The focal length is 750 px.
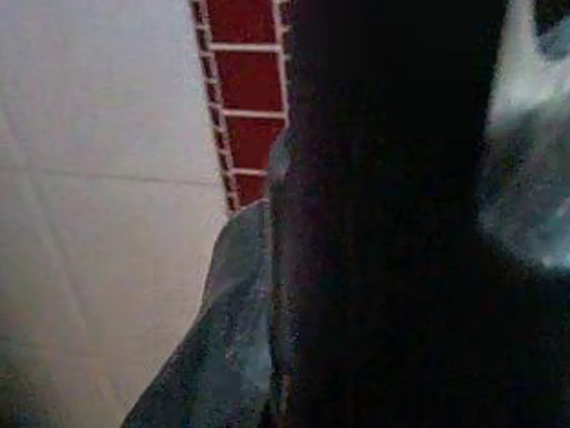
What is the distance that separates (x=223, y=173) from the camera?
58.2 centimetres

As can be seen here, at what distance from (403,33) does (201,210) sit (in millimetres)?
573

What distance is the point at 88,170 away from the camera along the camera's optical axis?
2.053 feet

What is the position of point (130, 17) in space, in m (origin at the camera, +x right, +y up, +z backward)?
(-0.106, 0.136, -0.520)

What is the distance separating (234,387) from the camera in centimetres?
6.3

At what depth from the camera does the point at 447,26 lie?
0.048 meters

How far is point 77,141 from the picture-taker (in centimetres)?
60.8

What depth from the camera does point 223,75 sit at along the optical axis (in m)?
0.523

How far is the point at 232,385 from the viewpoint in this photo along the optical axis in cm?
6.3

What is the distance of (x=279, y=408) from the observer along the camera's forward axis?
6.1 centimetres

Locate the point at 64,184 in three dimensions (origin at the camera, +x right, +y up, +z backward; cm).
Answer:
(-18.7, 2.5, -64.5)

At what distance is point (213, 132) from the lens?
56.0cm

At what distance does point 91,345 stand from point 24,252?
13.2 cm

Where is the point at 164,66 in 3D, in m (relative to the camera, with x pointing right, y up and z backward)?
(-0.086, 0.106, -0.538)
